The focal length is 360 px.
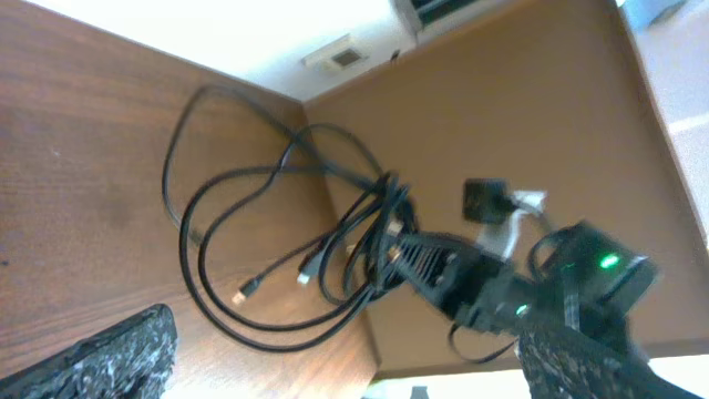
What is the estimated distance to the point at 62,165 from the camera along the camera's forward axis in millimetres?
421

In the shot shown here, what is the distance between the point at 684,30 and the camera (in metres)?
1.393

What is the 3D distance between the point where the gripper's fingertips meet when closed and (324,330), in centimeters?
77.6

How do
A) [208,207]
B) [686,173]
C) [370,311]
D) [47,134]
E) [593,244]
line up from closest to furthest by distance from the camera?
[593,244] → [47,134] → [208,207] → [686,173] → [370,311]

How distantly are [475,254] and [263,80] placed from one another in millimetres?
715

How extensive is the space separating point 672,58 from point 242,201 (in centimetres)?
173.6

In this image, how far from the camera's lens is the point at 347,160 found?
1.052 meters

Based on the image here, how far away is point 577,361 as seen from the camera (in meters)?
0.074

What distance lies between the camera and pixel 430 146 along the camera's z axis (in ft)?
3.169

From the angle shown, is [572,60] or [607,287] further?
[572,60]

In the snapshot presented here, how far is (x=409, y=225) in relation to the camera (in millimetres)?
316

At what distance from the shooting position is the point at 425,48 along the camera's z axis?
96.0 cm

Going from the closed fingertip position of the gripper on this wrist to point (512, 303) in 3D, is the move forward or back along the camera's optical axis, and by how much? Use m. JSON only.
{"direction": "forward", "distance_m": 0.217}

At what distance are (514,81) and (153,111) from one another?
31.41 inches

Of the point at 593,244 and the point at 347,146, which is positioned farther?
the point at 347,146

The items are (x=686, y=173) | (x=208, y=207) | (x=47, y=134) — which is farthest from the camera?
(x=686, y=173)

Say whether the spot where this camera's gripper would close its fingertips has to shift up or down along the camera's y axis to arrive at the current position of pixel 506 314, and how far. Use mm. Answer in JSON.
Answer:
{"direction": "down", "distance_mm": 65}

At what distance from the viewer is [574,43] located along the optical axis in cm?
83.7

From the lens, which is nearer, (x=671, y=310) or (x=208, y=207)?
(x=208, y=207)

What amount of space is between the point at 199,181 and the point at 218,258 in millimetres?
135

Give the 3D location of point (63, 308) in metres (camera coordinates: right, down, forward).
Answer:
(-0.312, 0.116, 0.381)

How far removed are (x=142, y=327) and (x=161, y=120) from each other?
584 mm

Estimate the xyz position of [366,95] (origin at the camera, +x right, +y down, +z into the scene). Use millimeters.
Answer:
(31, -297, 1024)

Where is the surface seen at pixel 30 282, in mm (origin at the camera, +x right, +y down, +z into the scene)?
(-330, 83, 363)

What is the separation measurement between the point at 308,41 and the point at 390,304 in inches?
28.11

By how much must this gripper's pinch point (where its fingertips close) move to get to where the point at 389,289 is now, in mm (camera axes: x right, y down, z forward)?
(31, 44, 219)

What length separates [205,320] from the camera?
1.765 feet
